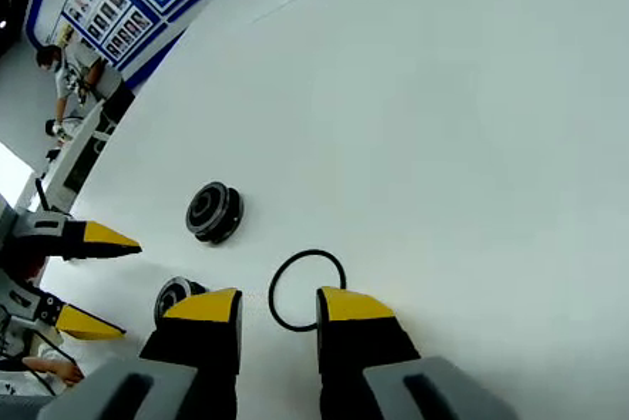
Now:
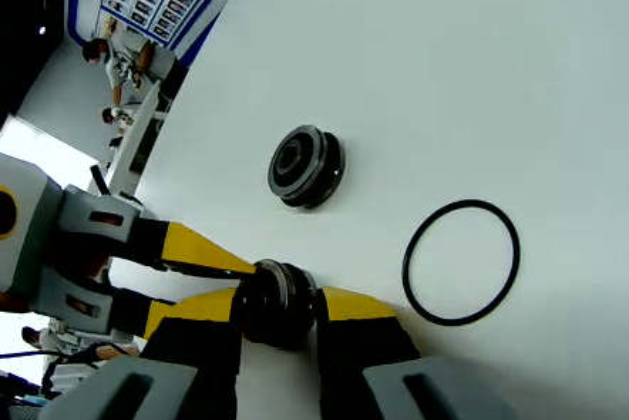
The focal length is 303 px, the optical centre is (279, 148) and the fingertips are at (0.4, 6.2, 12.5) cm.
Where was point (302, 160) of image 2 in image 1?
[210, 208]
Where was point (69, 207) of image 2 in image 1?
[20, 223]
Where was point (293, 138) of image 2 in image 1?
[206, 191]
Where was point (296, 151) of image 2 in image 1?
[207, 201]
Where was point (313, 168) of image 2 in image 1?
[217, 215]
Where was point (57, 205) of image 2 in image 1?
[12, 221]
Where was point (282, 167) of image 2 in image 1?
[196, 211]
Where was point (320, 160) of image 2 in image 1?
[223, 209]
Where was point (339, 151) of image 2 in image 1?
[238, 204]
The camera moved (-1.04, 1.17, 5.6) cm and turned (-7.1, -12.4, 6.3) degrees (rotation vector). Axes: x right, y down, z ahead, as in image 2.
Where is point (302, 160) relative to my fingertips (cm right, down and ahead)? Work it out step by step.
Same point in image 1: (210, 208)
Lens distortion: too large to triangulate
Depth ≈ 14.8 cm
Right of the camera = (x - centre x) * depth / focal length = (302 - 279) * 14.8 / 303 = 1.1 cm
Down from the camera = (y - centre y) * depth / focal length = (160 - 148) * 14.8 / 303 = 0.6 cm
Offset = (right, down, depth) - fingertips = (1.1, 0.6, 14.8) - (0.4, 6.2, 12.5) = (0.7, -5.6, 2.3) cm
Between the fingers? no
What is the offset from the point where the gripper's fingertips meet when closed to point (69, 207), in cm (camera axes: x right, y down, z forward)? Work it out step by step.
Same point in image 1: (20, 223)
Lens distortion: too large to triangulate
Depth ≈ 15.0 cm
Right of the camera ≈ -12.8 cm
Down from the camera ≈ 3.6 cm
Offset = (right, down, depth) - fingertips = (-12.8, 3.6, 15.0) - (0.4, 6.2, 12.5) = (-13.2, -2.6, 2.5) cm
Between the fingers? no
